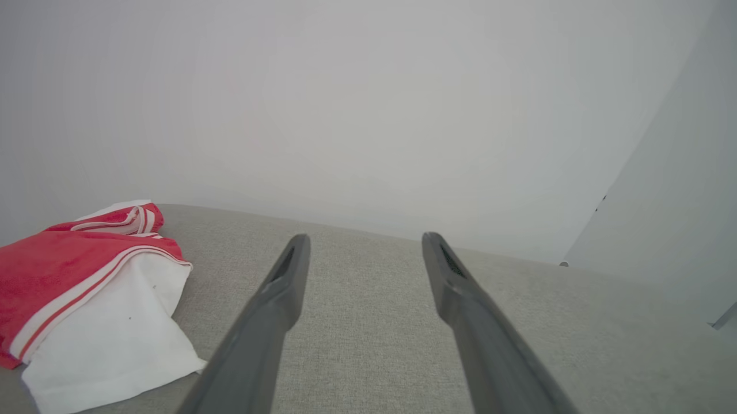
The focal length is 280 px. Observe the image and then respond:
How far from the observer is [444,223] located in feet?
2.230

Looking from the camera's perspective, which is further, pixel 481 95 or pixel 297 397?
pixel 481 95

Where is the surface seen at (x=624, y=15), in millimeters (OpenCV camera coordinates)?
(496, -354, 511)

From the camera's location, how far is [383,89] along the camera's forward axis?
0.529 meters

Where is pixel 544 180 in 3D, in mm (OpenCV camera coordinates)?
(420, -44, 660)

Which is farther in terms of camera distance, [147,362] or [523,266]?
[523,266]

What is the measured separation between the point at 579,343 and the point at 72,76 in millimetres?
883

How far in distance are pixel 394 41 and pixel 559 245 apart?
68.2cm

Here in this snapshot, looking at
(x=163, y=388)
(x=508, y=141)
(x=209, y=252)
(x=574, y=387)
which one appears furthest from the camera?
(x=508, y=141)

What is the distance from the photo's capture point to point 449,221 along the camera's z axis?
678 mm

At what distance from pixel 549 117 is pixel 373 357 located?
1.953 ft

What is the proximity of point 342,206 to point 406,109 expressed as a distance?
0.245 meters

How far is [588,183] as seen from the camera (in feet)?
2.223

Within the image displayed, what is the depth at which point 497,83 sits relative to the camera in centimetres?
54.5

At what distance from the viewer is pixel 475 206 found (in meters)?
0.670

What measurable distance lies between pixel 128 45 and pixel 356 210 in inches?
19.91

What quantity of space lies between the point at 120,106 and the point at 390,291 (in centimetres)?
58.0

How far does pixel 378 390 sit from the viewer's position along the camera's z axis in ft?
0.771

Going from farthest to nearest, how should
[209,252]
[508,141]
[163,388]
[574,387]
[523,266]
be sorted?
[508,141], [523,266], [209,252], [574,387], [163,388]

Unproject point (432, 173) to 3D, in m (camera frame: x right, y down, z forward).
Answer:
(0.143, -0.055, 0.619)

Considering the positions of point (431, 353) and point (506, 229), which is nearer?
point (431, 353)

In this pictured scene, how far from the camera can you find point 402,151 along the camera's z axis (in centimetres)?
58.8

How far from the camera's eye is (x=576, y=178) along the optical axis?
2.189ft
